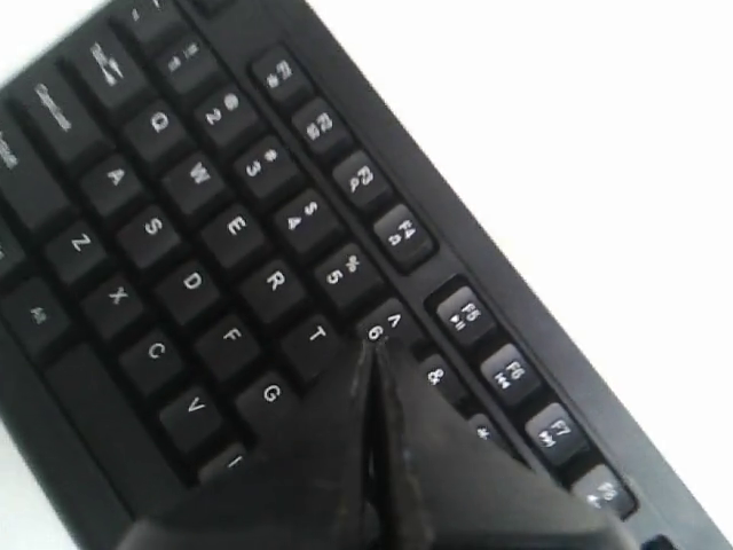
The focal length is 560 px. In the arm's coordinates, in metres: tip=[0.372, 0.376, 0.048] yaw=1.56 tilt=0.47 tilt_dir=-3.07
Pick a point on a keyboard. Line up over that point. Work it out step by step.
Keyboard: pixel (222, 212)
Spot straight below the gripper: (373, 389)
Offset right in the image ≈ -0.044 m
Offset up in the image ≈ 0.049 m
Image right, in the arm's axes = (cos(yaw), sin(yaw)) = (cos(1.56), sin(1.56)) = (0.011, 1.000)
Image up, in the arm's axes = (-sin(yaw), cos(yaw)) = (-1.000, 0.011)
Move = offset right × image right + offset up × image up = -0.044 × (0.011, 1.000) + 0.049 × (-1.000, 0.011) = (-0.049, -0.043) m
Target = tip + move = (0.372, 0.376) + (-0.049, -0.043) = (0.323, 0.333) m
Distance to move = √((-0.049)² + (-0.043)²) = 0.065 m
Lined up before moving (within 0.02 m)? 0.065 ≥ 0.02, so no
